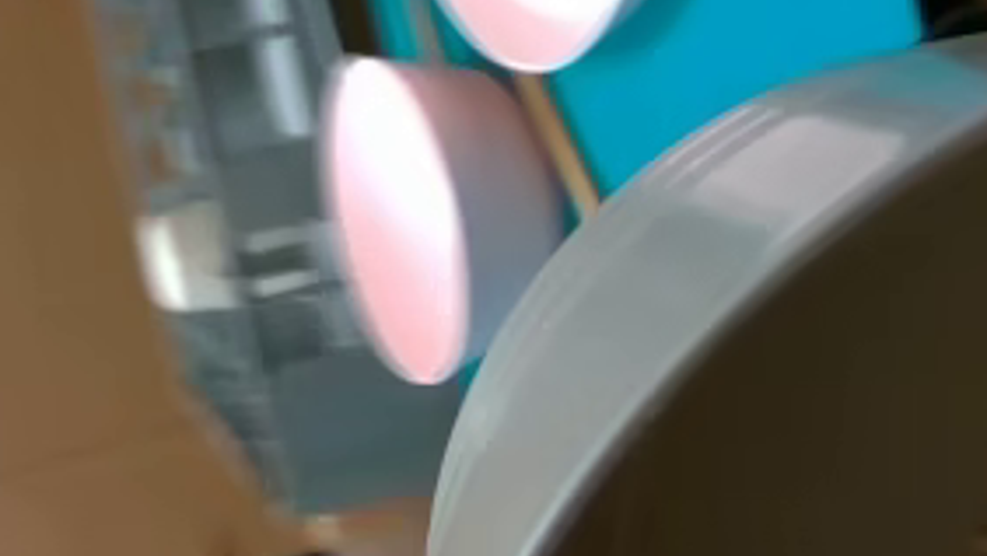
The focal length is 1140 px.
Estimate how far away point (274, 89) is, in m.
0.499
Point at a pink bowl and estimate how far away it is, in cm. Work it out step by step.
Location: (442, 197)
Edge pixels: (441, 68), (441, 379)
Apparent size = 379 − 68 = 311 px
Actual size ≈ 10.7 cm
Depth = focal length × actual size ÷ apparent size = 1140 × 10.7 ÷ 311 = 39.2 cm
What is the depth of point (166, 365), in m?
1.024
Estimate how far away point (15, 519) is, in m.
0.985
